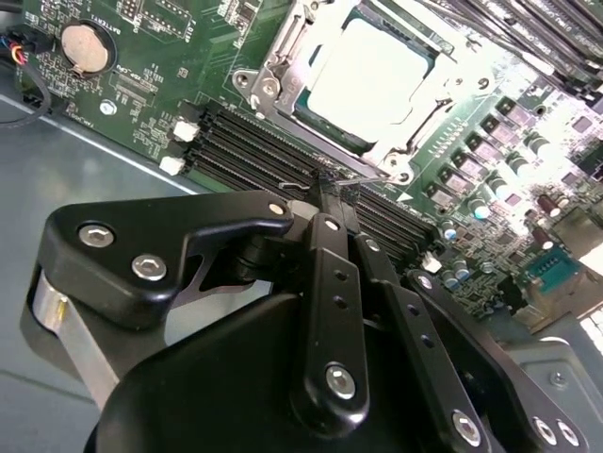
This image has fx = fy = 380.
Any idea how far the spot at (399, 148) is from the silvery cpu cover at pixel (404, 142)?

4 mm

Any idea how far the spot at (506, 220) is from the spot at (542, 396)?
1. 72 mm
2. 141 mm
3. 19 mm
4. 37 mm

2

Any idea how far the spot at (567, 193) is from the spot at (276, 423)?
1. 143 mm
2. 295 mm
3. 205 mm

3

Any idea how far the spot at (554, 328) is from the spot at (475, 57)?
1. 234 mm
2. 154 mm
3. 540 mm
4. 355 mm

2

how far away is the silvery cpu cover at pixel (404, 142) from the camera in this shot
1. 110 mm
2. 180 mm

2

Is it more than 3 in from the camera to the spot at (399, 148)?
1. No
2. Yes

2

